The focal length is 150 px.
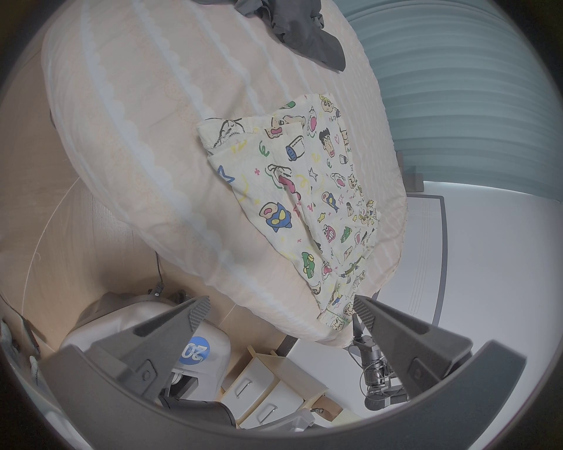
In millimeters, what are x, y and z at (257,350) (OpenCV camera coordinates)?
(-150, 787, 788)

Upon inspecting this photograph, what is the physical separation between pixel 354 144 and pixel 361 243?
0.31 m

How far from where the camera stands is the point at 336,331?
0.47 meters

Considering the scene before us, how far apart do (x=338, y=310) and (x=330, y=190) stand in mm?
333

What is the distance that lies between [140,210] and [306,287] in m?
0.29

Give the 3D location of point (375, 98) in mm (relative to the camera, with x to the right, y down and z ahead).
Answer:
(532, -717, 610)

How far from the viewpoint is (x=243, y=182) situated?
5.87 inches

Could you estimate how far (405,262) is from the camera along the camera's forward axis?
88.1 cm

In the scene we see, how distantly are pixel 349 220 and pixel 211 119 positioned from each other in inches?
14.57

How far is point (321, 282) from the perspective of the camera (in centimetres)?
29.5

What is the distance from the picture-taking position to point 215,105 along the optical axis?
13.4 cm

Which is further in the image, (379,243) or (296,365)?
(296,365)

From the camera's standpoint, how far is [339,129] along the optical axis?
1.024ft

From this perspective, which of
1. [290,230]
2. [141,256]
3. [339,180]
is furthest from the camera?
[141,256]

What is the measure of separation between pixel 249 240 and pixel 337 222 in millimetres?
221

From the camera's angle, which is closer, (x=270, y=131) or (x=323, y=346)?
(x=270, y=131)

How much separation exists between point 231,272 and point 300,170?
0.16 m

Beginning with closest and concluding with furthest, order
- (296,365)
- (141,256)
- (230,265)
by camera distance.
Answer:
(230,265) < (141,256) < (296,365)

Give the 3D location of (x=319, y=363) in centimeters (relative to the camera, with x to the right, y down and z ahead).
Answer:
(25.0, 89.4, 75.4)

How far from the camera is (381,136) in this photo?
66.7 cm

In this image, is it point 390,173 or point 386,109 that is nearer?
point 390,173

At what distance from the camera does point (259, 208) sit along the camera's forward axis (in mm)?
172

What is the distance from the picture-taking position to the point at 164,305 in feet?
0.94
